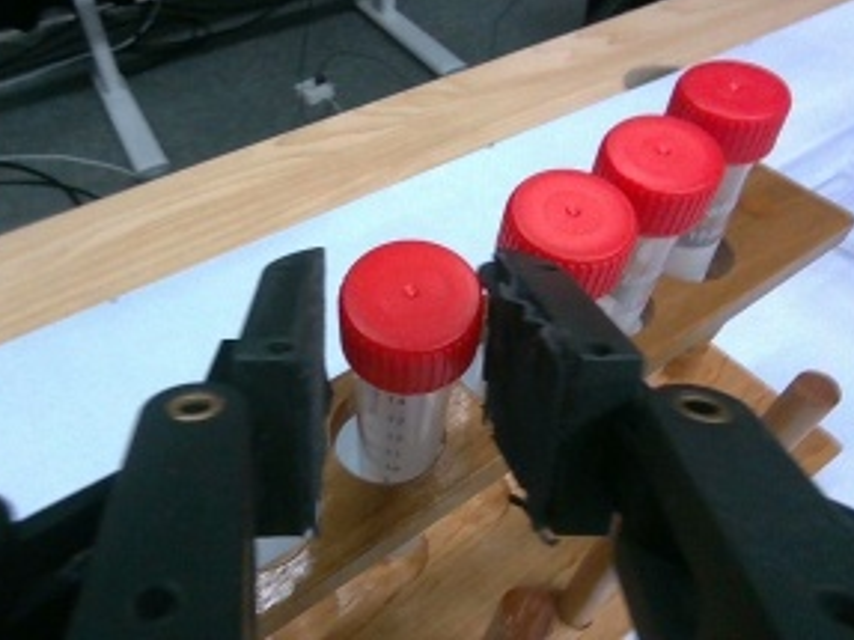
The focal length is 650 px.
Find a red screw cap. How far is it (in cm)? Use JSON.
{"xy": [569, 221], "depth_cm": 8.9}
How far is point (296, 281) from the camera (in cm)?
9.1
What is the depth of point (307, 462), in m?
0.078
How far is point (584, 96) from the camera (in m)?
0.401
